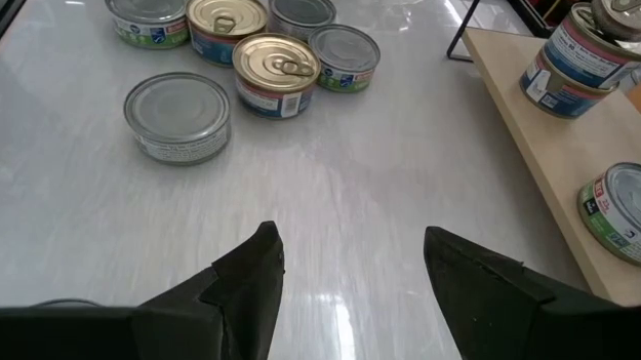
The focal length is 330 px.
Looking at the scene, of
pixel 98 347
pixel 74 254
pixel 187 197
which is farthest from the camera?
pixel 187 197

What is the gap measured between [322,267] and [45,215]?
210 mm

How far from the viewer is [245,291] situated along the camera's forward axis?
7.0 centimetres

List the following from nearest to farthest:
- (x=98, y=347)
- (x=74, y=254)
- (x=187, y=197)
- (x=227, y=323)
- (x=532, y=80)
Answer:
(x=98, y=347), (x=227, y=323), (x=74, y=254), (x=187, y=197), (x=532, y=80)

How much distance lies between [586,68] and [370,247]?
10.85 inches

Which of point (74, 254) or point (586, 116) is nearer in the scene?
point (74, 254)

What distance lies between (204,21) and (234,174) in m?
0.176

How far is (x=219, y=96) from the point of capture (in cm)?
30.3

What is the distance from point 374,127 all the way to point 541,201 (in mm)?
197

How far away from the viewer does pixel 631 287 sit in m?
0.250

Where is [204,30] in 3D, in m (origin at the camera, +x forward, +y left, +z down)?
(0.345, 0.119, -0.154)

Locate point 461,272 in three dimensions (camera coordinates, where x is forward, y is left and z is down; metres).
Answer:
(0.081, -0.035, 0.023)

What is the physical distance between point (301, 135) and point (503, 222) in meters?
0.220

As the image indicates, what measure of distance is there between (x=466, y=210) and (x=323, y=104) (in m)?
0.188

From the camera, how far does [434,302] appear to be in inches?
10.45

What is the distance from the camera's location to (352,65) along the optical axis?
36.7 centimetres

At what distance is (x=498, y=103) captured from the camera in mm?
370

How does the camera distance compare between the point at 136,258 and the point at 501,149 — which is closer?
the point at 136,258

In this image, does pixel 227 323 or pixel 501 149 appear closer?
pixel 227 323

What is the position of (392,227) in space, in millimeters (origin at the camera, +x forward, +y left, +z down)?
(298, -65, 43)

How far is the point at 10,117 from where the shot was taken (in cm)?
29.1

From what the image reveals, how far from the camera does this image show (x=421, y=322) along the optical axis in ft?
0.832

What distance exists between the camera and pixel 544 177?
1.004 feet
